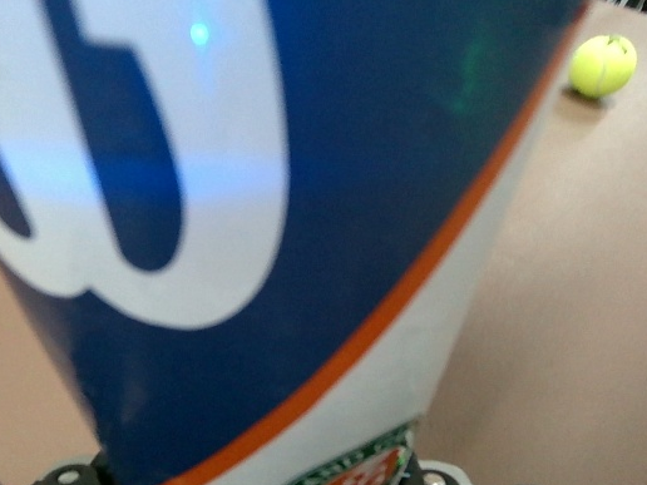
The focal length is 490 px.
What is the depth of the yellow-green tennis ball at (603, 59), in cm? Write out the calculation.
True size ≈ 6.3 cm
Edges: (603, 35), (603, 95)
Size in pixels = 95 − 35 = 60 px
Distance from the camera = focal length × true size ÷ size in pixels = 490 × 6.3 ÷ 60 = 51.5 cm
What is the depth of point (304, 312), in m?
0.07
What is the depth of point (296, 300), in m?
0.06
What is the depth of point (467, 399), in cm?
26.0
